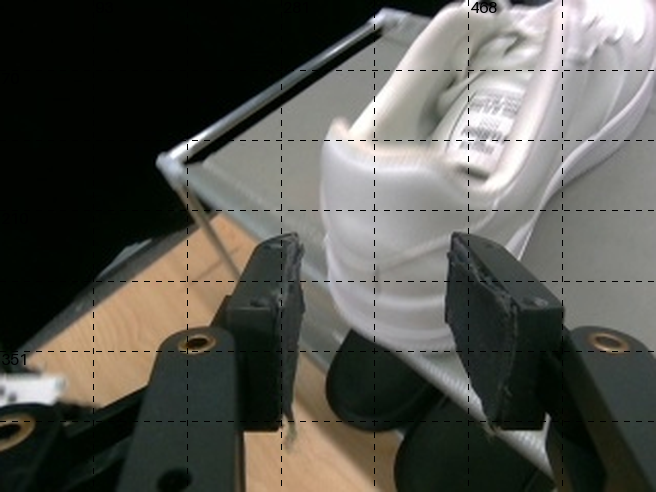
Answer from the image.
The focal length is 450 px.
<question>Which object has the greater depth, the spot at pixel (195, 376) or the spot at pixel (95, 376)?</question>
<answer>spot at pixel (95, 376)</answer>
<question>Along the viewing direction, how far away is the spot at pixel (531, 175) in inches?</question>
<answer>6.3</answer>
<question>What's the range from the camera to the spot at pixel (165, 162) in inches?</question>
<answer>14.0</answer>
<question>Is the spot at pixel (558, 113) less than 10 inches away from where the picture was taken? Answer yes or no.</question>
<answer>Yes</answer>
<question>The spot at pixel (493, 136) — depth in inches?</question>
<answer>8.0</answer>
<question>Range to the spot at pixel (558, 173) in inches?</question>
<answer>8.4</answer>
